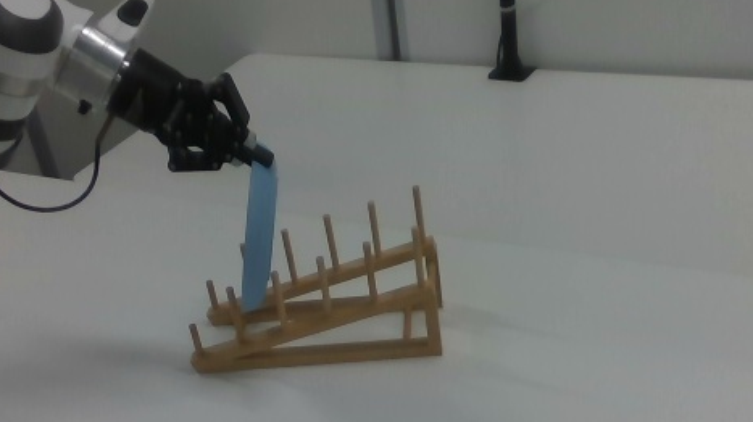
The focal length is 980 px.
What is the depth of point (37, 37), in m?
0.891
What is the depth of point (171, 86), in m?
1.008
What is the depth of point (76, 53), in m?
0.970
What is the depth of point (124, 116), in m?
1.016
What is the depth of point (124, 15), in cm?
99.6
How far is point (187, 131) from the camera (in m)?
1.042
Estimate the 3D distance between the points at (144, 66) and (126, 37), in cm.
3.3
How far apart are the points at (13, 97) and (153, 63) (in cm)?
15.8
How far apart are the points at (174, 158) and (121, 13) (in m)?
0.162
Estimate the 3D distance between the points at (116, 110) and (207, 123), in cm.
9.3
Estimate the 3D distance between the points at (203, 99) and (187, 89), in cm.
1.9
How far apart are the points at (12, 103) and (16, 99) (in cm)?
0.6
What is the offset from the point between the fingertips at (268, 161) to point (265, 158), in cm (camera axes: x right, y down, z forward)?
-0.2, -0.2, -1.4
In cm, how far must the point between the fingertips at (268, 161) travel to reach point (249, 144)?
3.2
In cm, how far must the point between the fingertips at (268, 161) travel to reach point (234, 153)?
3.8
